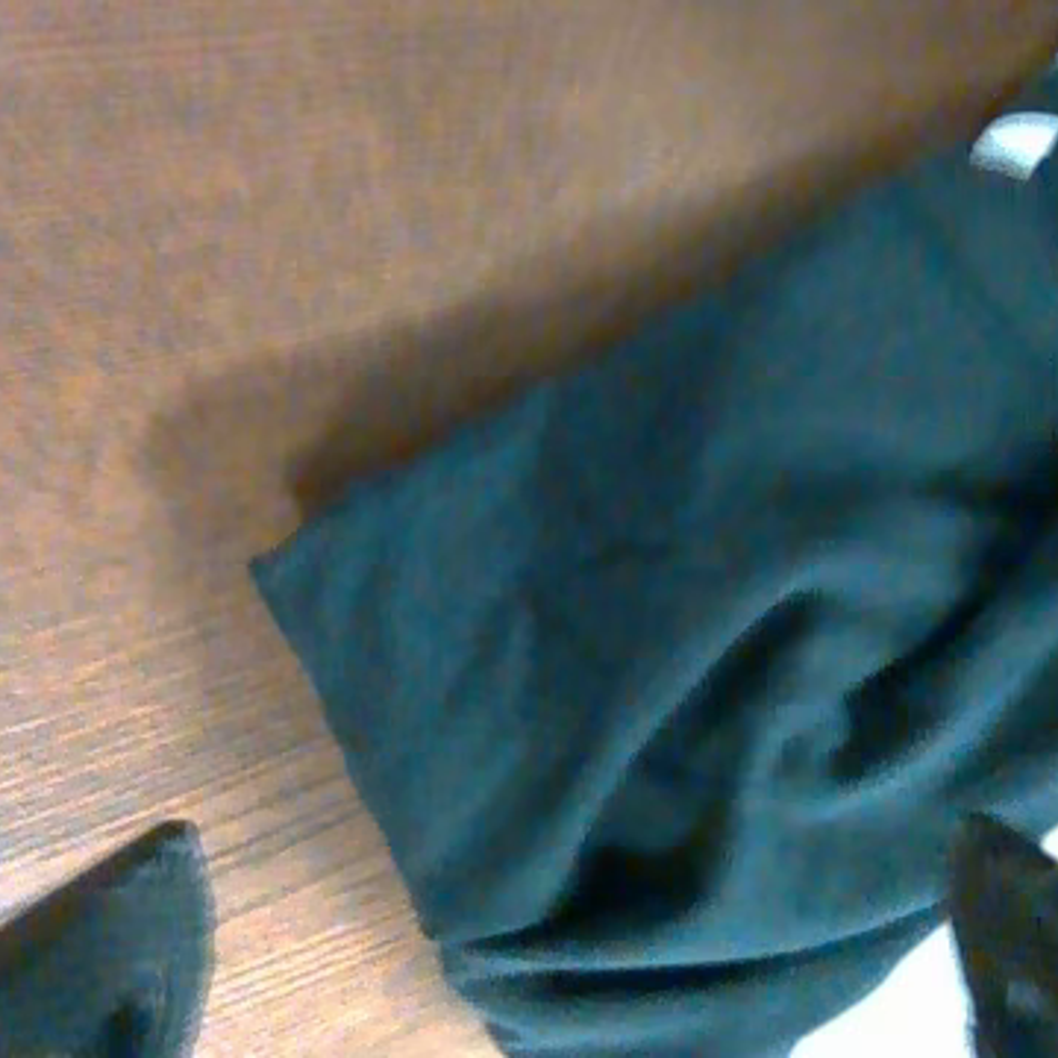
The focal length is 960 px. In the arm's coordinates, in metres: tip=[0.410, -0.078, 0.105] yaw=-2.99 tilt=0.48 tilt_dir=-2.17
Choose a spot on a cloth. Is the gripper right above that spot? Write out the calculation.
Cloth: pixel (792, 601)
Spot straight below the gripper: (428, 675)
Offset right in the picture ≈ 0.064 m
Offset up in the picture ≈ 0.013 m
Picture right, in the arm's axes = (cos(yaw), sin(yaw)) = (cos(-2.99), sin(-2.99)) = (-0.989, -0.151)
Picture up, in the arm's axes = (-sin(yaw), cos(yaw)) = (0.151, -0.989)
Move = offset right × picture right + offset up × picture up = 0.064 × (-0.989, -0.151) + 0.013 × (0.151, -0.989) = (-0.061, -0.023) m
Goal = tip + move = (0.410, -0.078) + (-0.061, -0.023) = (0.349, -0.101) m
Distance to move = √((-0.061)² + (-0.023)²) = 0.065 m
Lined up (within 0.02 m)? 0.065 ≥ 0.02, so no
